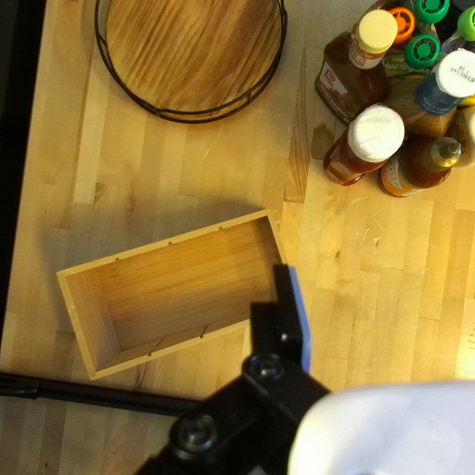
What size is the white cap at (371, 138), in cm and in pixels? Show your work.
Physical size ≈ 5.8 cm
Edge pixels: (356, 154), (397, 113)
Size in pixels = sqrt((397 - 356)^2 + (154 - 113)^2) = 58 px
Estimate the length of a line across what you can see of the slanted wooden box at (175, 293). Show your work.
Physical size ≈ 27.0 cm
Edge pixels: (73, 326), (282, 261)
Size in pixels = sqrt((282 - 73)^2 + (326 - 261)^2) = 219 px
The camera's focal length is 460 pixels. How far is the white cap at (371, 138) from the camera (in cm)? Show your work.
Distance from the camera = focal length * physical size / size in pixels = 460 * 5.8 / 58 = 46.0 cm
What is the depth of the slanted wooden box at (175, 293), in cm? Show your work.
Distance from the camera = focal length * physical size / size in pixels = 460 * 27.0 / 219 = 56.7 cm
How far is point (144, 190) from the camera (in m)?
0.623
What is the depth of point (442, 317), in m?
0.609
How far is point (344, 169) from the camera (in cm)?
53.9
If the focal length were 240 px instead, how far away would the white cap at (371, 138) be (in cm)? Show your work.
Distance from the camera = focal length * physical size / size in pixels = 240 * 5.8 / 58 = 24.0 cm
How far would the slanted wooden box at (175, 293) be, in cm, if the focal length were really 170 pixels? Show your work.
Distance from the camera = focal length * physical size / size in pixels = 170 * 27.0 / 219 = 21.0 cm
